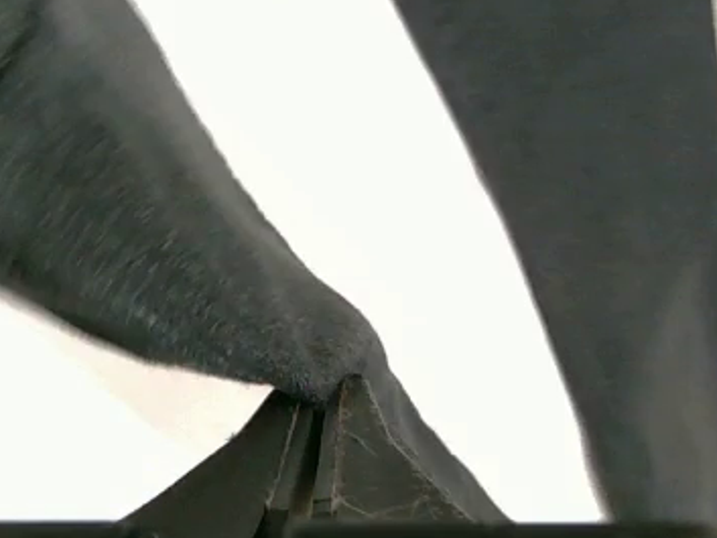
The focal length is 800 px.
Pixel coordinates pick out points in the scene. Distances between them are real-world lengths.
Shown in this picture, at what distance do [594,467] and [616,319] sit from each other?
0.114 m

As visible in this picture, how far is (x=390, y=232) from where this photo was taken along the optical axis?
0.413 meters

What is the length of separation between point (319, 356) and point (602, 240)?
371mm

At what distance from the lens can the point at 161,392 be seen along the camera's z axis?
38.6 centimetres

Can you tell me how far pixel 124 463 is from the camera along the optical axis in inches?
15.40

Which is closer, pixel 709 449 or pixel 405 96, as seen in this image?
pixel 405 96

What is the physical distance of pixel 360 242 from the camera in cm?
40.7

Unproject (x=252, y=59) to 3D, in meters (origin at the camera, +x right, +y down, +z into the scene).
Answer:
(-0.046, -0.091, 0.352)

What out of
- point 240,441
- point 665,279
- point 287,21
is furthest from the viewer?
point 665,279

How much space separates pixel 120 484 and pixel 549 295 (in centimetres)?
26.3

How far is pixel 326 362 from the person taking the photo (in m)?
0.140

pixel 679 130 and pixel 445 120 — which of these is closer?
pixel 445 120

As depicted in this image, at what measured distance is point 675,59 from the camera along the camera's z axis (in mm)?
454

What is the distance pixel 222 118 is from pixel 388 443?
0.897 feet

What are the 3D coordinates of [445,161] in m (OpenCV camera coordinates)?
(0.045, -0.055, 0.413)

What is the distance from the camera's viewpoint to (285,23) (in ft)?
1.158

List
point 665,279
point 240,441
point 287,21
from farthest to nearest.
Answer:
point 665,279, point 287,21, point 240,441

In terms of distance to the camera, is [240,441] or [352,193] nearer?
[240,441]

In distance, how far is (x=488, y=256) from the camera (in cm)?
44.6

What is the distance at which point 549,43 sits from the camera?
16.29 inches

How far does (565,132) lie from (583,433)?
21.1 cm

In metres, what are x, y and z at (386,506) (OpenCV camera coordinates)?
(0.003, 0.025, 0.083)

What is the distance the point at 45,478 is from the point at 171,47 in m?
0.209
